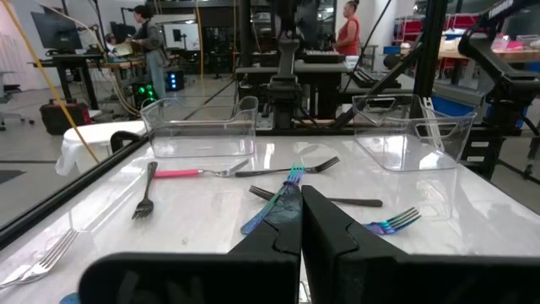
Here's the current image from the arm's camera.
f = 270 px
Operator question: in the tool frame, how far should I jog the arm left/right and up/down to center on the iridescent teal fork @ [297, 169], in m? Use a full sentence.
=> The sideways and vertical offset from the gripper's axis to the iridescent teal fork @ [297, 169] is 0.037m right and 0.153m down.
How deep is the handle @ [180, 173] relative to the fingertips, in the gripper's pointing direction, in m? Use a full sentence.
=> Measured along the approach axis, the fingertips are short of the handle @ [180, 173] by 0.376m.
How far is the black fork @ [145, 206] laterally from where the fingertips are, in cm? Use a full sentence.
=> The sideways correction needed to align the end effector with the black fork @ [145, 206] is 20.2cm left.
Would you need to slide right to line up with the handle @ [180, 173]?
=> No
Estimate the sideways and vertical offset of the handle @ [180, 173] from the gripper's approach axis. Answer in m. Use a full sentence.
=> To line the gripper up with the handle @ [180, 173] in its own frame, it should move 0.184m left and 0.154m down.
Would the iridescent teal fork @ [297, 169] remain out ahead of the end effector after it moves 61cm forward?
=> No
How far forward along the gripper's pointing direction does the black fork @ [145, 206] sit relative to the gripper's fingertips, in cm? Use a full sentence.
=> The black fork @ [145, 206] lies ahead of the gripper tips, along the gripper axis, by 26.2cm.
